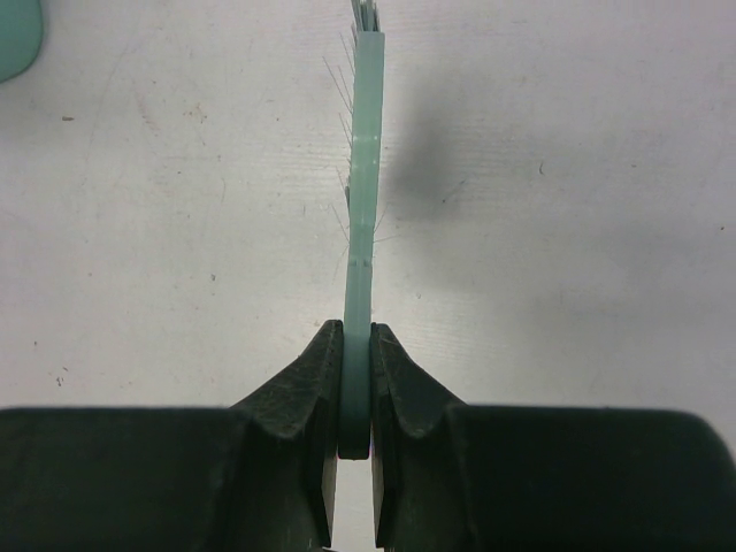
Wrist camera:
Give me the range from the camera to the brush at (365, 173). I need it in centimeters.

14.3 centimetres.

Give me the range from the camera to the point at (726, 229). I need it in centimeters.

27.1 centimetres.

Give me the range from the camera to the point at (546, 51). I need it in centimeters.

28.2 centimetres.

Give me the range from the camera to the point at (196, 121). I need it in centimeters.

34.7 centimetres.

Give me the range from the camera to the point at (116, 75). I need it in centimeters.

35.9 centimetres.

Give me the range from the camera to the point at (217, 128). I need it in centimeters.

34.4 centimetres.

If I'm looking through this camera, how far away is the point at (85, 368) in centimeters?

40.9 centimetres.

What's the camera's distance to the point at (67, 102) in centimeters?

37.4 centimetres.

